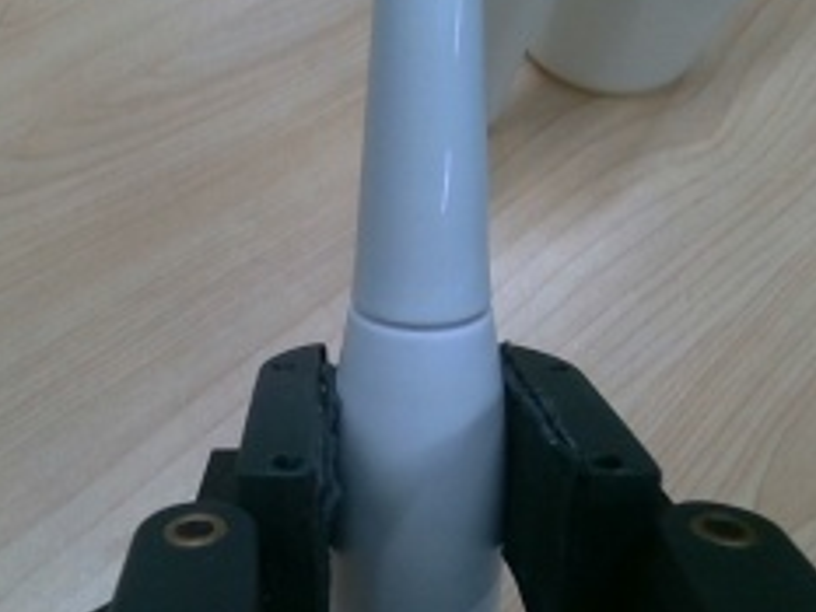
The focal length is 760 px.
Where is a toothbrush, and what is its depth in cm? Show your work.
Pixel: (418, 372)
Edge pixels: (341, 365), (499, 368)
Apparent span = √((499 − 341)² + (368 − 365)²) = 158 px
Physical span ≈ 1.9 cm
Distance = focal length × physical span ÷ apparent span = 760 × 1.9 ÷ 158 = 9.1 cm
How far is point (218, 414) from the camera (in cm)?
21.4
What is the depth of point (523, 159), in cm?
24.8
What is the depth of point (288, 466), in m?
0.078
